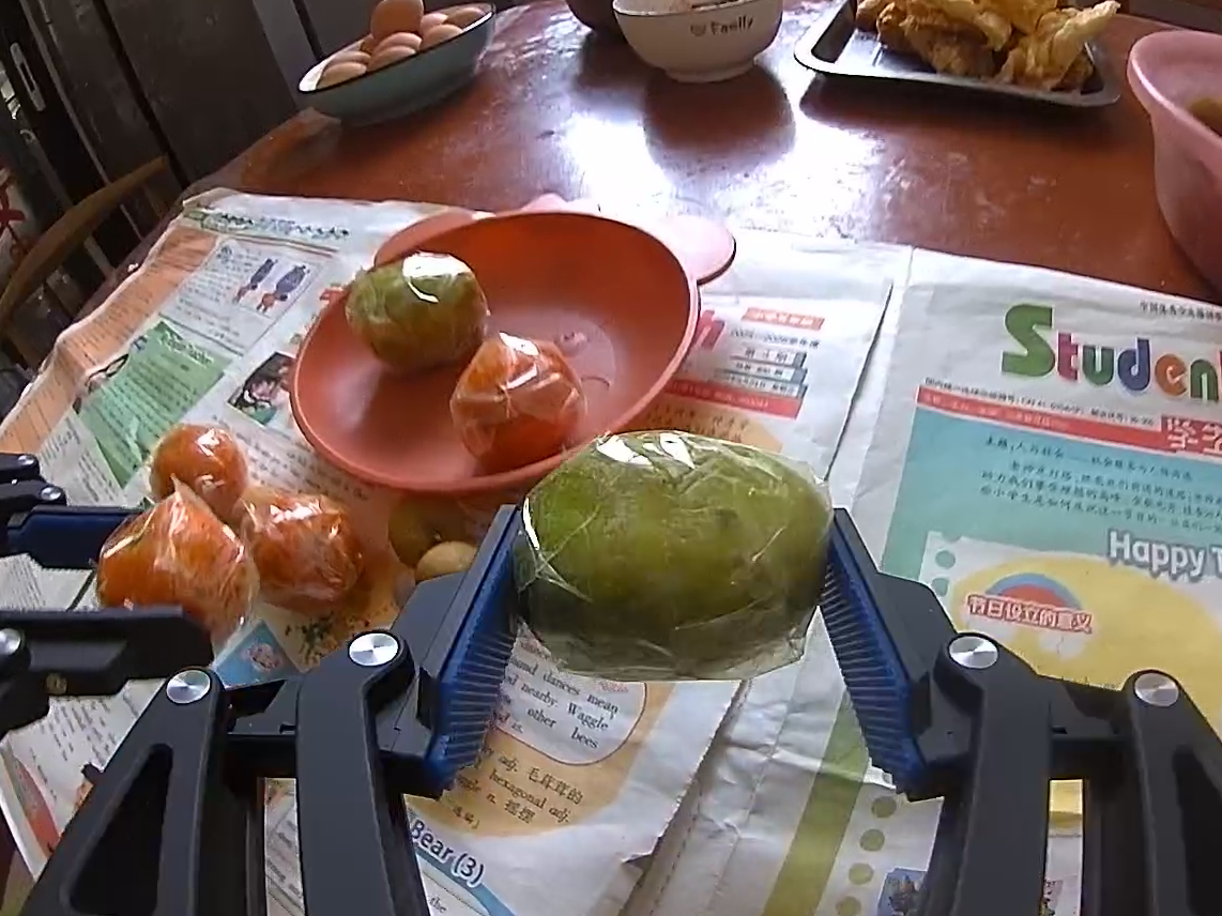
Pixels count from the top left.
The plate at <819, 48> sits 39.1 centimeters from the camera.
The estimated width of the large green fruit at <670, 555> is 5.0 centimeters.
